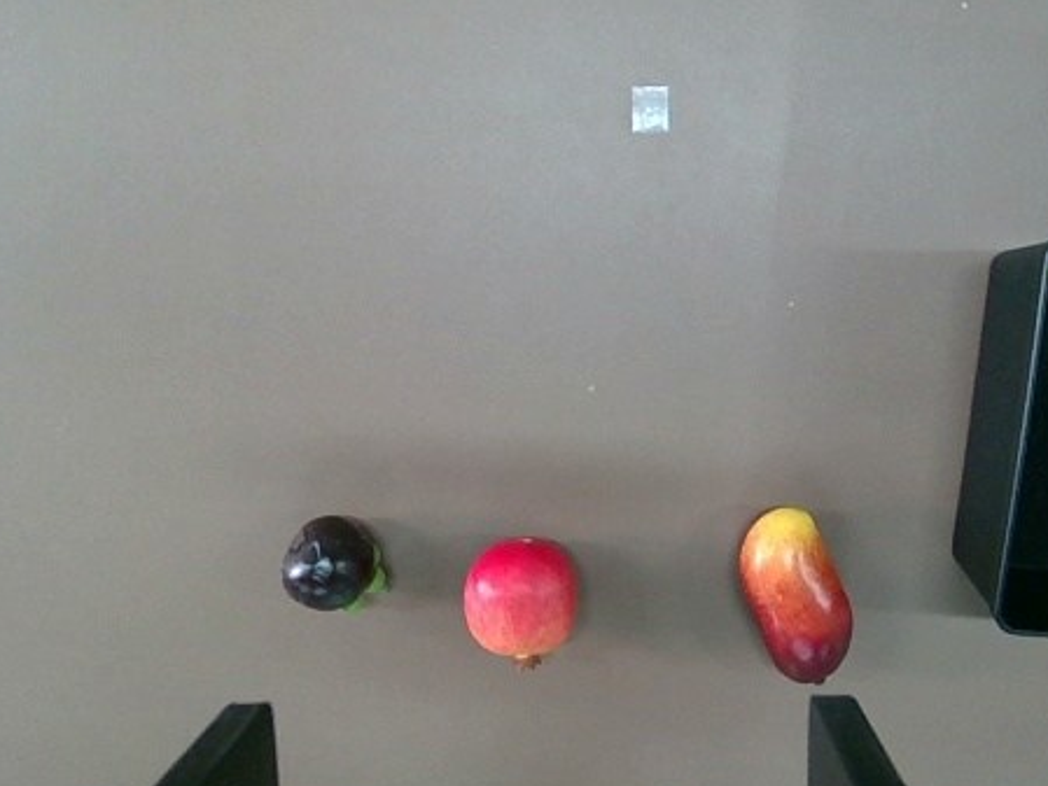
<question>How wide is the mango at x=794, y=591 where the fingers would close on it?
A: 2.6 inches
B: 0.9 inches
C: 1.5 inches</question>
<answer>A</answer>
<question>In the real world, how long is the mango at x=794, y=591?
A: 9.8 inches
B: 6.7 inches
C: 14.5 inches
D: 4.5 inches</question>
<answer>D</answer>
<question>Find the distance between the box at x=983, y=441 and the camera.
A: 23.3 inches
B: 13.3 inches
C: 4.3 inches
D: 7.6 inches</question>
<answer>A</answer>
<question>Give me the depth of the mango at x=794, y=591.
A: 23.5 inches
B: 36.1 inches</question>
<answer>A</answer>
